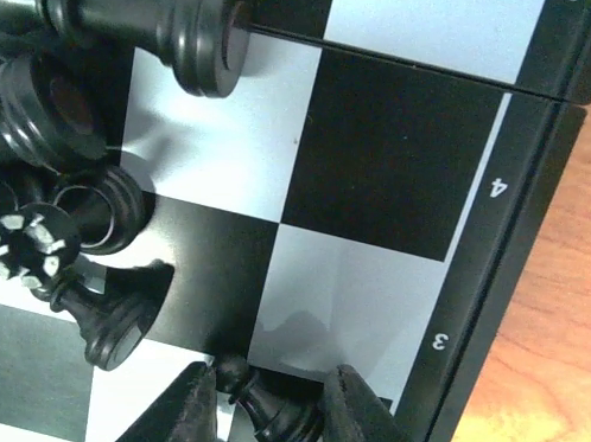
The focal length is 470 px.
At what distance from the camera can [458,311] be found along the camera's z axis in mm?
91

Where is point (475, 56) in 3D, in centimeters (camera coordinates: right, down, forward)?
(3.0, -2.7, 7.8)

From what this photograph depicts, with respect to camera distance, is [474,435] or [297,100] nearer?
[297,100]

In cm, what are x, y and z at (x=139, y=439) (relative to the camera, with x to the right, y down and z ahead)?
(-2.0, 2.9, 5.9)

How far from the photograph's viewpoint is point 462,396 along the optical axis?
0.318 ft

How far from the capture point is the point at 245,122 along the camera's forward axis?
8.2cm

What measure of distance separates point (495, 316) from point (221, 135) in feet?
0.206

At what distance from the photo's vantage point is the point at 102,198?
77mm

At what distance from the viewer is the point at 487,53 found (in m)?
0.078

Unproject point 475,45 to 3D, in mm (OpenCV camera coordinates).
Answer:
(29, -29, 78)

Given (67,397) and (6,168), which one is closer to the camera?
(6,168)

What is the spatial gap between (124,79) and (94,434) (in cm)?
7.8

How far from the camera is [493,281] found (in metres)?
0.088

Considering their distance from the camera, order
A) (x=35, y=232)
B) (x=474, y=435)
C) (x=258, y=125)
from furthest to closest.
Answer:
(x=474, y=435), (x=258, y=125), (x=35, y=232)

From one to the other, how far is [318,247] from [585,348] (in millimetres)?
71

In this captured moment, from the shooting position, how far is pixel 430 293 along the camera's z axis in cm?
9.0

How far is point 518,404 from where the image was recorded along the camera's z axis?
11.5 centimetres

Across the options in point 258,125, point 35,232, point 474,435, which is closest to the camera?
point 35,232

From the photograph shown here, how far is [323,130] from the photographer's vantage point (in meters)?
0.082

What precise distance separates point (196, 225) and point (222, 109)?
22 mm

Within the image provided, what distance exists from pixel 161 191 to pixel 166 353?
0.114 ft

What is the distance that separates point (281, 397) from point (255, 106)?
59mm

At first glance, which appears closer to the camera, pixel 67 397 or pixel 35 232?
pixel 35 232
